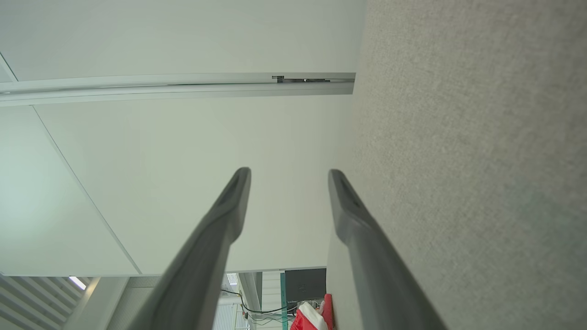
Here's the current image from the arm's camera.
point column 436, row 281 camera distance: 170 mm.
point column 174, row 174 camera distance: 823 mm.
point column 263, row 165 camera distance: 820 mm.
point column 418, row 157 camera distance: 185 mm.
point column 510, row 56 camera distance: 108 mm.
point column 268, row 134 camera distance: 748 mm.
point column 239, row 253 observed depth: 1131 mm.
